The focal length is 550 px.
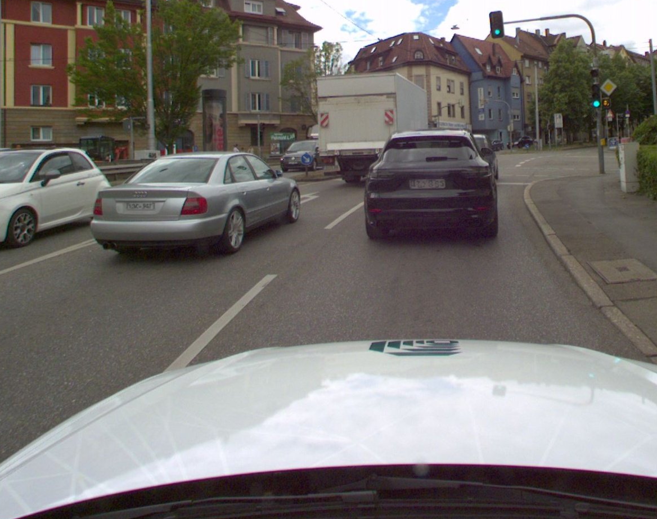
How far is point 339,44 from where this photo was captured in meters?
49.2

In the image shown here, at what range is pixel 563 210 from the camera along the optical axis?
9465mm

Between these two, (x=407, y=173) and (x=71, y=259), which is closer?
(x=407, y=173)

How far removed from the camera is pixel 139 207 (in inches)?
280

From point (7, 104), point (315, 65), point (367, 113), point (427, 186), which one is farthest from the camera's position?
point (315, 65)

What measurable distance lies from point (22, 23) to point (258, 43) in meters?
19.0

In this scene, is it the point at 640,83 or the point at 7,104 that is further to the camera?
the point at 640,83

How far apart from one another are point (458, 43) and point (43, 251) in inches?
2905

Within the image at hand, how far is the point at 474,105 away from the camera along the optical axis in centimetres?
7239

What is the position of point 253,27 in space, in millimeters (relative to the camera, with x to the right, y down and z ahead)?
(-7302, -22157, 51439)

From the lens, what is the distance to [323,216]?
1074 centimetres

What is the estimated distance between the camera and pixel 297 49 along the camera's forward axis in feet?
178

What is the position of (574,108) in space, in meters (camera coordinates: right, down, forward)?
(27.82, -16.34, 56.67)

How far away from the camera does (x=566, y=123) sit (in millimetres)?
58184

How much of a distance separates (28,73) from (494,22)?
39.1 m

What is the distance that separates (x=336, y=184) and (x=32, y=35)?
1478 inches

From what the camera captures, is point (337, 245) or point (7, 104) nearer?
point (337, 245)

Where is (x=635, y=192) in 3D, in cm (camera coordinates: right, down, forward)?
(629, -125, 1040)

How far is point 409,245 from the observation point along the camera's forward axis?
25.4 ft

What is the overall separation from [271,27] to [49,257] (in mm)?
49174

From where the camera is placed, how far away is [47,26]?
44044 mm

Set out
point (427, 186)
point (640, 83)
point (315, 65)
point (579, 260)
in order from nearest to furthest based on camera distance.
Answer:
point (579, 260) → point (427, 186) → point (315, 65) → point (640, 83)

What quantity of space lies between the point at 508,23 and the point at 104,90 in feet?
65.0
